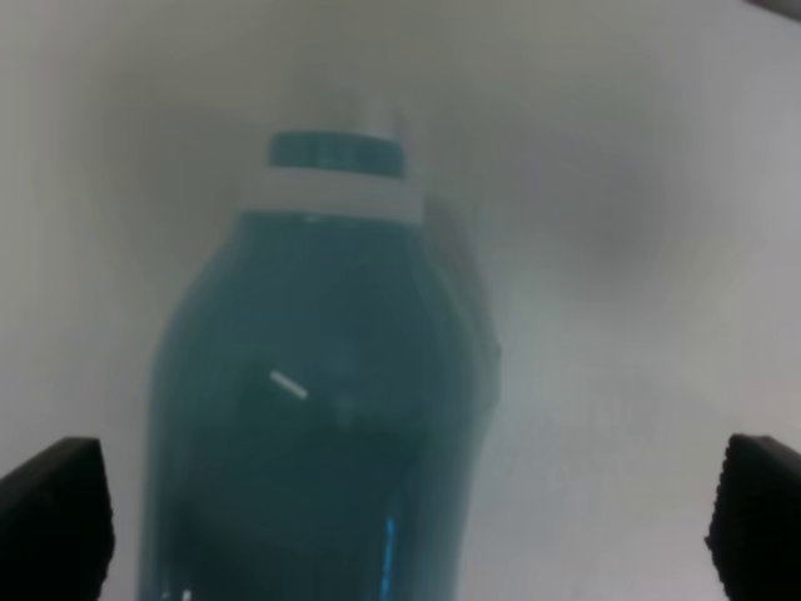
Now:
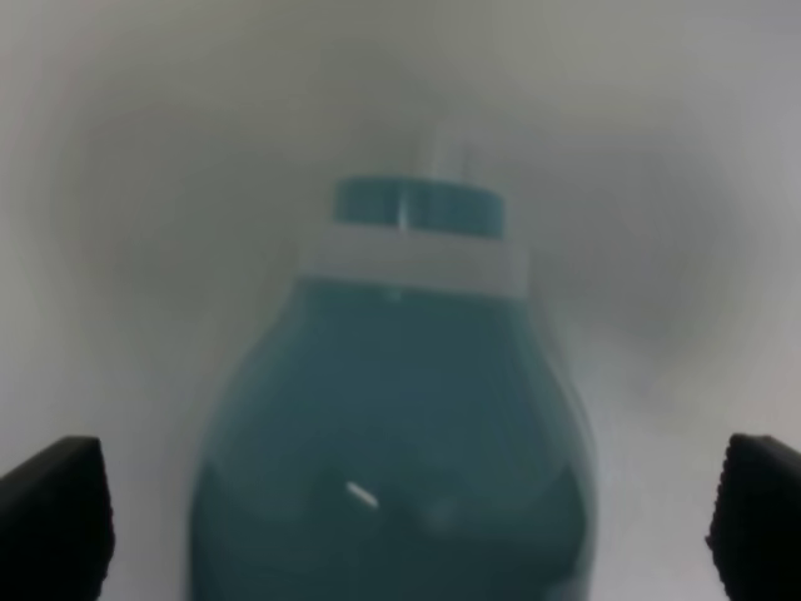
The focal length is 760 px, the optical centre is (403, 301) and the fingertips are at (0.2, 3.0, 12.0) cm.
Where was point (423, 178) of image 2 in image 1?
[343, 132]
